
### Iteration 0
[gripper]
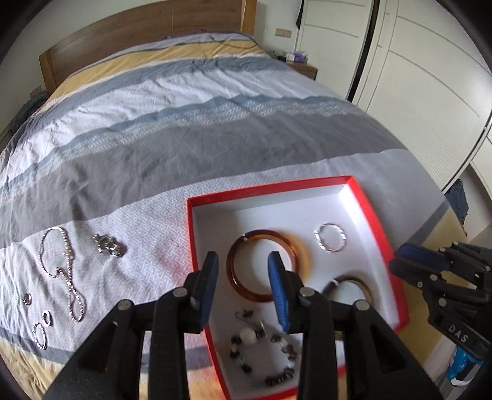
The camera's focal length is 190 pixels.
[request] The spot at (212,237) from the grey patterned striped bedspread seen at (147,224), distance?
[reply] about 3.2 in
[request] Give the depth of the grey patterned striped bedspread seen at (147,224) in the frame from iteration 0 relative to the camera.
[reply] about 8.0 in
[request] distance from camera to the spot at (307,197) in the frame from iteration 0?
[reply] about 9.0 in

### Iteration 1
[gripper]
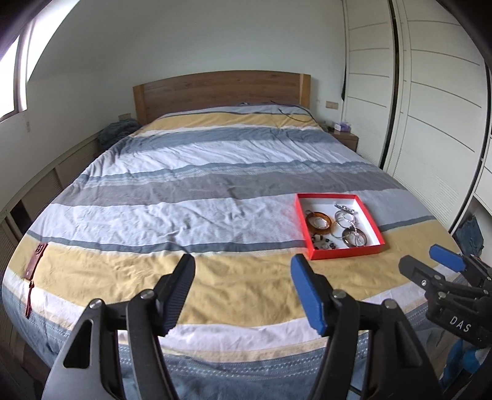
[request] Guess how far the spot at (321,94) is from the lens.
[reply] about 67.5 in
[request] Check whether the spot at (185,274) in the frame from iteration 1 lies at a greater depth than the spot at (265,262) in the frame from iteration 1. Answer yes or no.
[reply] no
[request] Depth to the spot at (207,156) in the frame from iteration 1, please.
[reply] about 33.2 in
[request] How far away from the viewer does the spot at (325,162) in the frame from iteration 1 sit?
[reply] about 32.1 in
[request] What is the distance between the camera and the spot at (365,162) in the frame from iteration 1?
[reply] about 31.3 in
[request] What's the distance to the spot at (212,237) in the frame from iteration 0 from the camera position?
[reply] about 7.7 in
